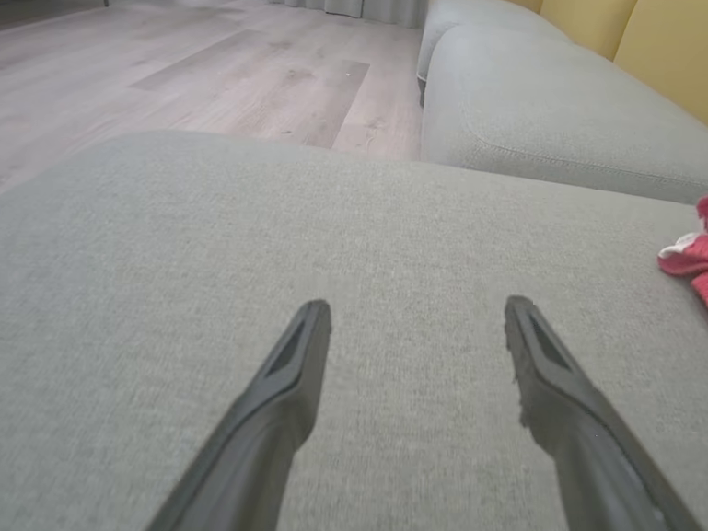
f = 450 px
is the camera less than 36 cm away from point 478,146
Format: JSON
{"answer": false}
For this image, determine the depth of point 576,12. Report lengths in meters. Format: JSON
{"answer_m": 1.828}
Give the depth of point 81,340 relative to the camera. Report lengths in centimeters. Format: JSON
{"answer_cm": 23.5}
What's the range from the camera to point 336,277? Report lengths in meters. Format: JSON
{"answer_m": 0.278}
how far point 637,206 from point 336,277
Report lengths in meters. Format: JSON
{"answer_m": 0.316}
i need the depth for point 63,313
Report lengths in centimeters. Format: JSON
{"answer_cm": 24.9}
